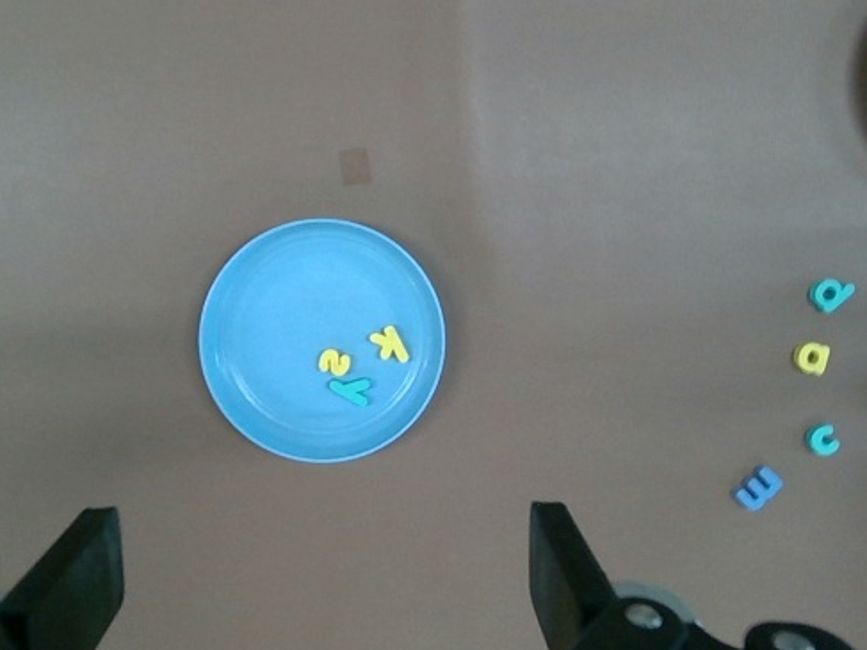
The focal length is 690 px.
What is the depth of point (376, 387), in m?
0.573
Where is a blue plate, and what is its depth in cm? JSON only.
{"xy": [317, 285], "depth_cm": 56.9}
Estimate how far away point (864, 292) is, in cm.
58.2
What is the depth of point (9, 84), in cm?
56.3
